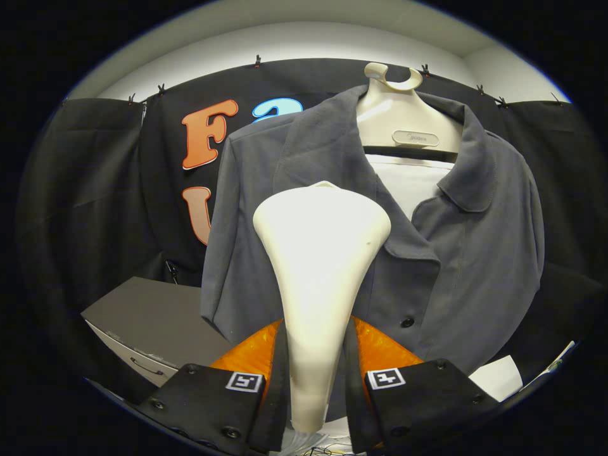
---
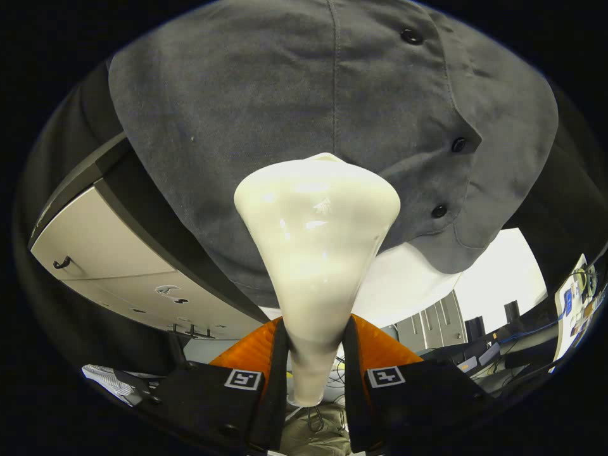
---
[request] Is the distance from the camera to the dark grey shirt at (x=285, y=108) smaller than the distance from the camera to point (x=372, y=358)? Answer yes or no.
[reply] no
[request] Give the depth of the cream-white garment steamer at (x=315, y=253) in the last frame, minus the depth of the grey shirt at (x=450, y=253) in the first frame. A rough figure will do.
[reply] -0.06 m
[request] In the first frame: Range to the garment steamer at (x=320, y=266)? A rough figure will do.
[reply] about 0.12 m
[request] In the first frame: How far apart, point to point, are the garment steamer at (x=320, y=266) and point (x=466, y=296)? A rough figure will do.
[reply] about 0.19 m
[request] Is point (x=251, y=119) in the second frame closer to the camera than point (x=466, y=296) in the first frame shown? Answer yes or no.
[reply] yes
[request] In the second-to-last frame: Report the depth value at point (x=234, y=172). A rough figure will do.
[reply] about 0.19 m
